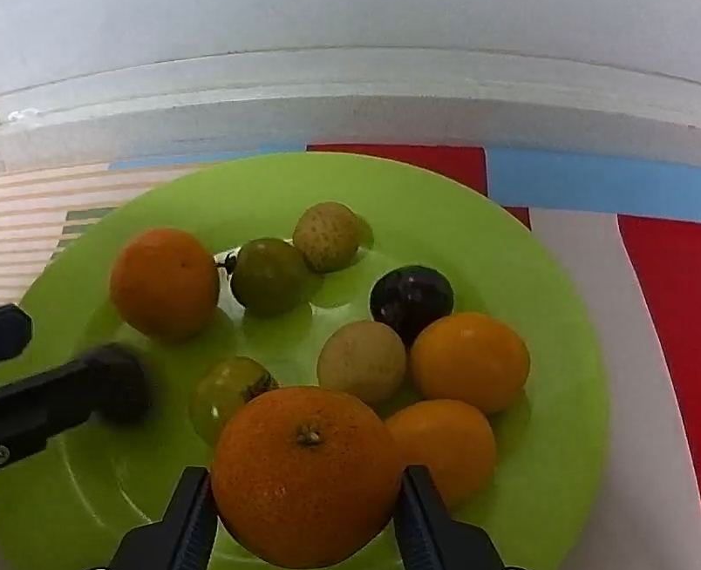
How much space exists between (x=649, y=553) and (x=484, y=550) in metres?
0.096

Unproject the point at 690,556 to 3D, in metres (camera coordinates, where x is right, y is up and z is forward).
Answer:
(0.114, -0.084, 0.133)

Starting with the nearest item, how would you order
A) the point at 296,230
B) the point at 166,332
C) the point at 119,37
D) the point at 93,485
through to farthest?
the point at 93,485
the point at 166,332
the point at 296,230
the point at 119,37

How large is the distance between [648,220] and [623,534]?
15.7 centimetres

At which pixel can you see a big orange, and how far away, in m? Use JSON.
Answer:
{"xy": [307, 476], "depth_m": 0.098}

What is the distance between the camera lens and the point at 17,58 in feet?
0.771

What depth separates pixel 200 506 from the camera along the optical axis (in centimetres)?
9.7

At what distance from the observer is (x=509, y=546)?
128mm

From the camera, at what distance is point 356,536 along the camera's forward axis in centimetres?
10.0

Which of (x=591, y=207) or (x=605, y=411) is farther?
(x=591, y=207)

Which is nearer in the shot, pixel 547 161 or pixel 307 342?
pixel 307 342

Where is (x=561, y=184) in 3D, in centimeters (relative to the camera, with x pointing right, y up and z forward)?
(10.2, 5.0, 24.4)

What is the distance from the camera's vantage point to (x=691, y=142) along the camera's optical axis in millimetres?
238

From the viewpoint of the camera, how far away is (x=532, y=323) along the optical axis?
0.179 metres

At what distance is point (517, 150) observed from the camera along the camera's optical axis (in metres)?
0.251

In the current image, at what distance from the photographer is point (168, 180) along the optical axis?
0.252m

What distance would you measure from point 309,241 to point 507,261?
0.075m

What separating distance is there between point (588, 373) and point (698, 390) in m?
0.062
